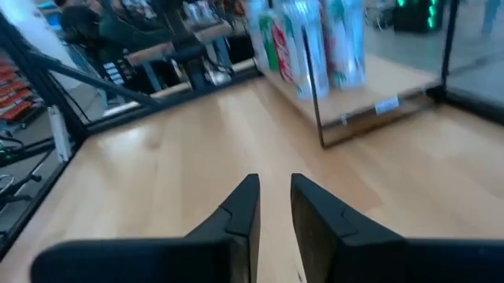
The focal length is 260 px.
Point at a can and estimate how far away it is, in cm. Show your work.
Position in the image: (342, 79)
Edge pixels: (325, 45), (363, 42)
Span in the image = sqrt((363 - 325)^2 + (45 - 42)^2) = 38 px
True span: about 5.7 cm
Depth = focal length * true span / span in the image = 260 * 5.7 / 38 = 39.0 cm
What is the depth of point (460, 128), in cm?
34.5
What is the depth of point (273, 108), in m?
0.542
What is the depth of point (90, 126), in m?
0.708
